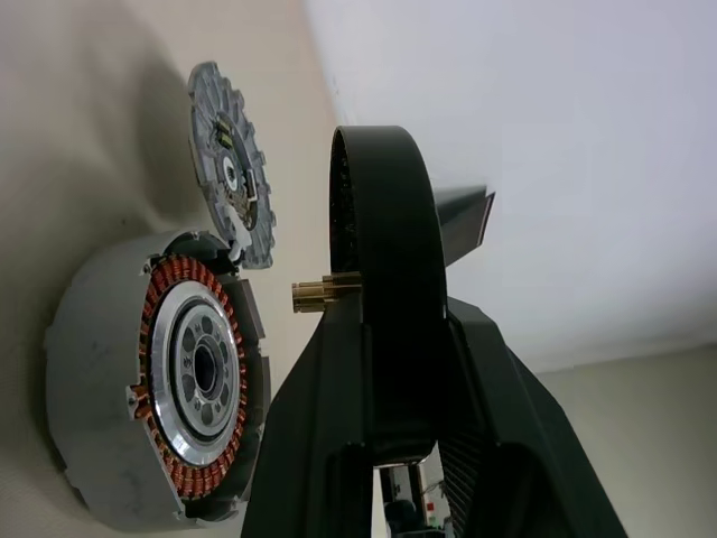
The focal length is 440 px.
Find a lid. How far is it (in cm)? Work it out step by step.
Location: (230, 161)
Opposite edges: (208, 61), (251, 268)
Span in the image = √((251 - 208)² + (268 - 61)²) = 211 px
True span ≈ 8.9 cm
Distance = focal length × true span / span in the image = 440 × 8.9 / 211 = 18.6 cm
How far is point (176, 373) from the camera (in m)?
0.13
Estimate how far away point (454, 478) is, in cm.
6.9
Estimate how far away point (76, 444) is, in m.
0.10
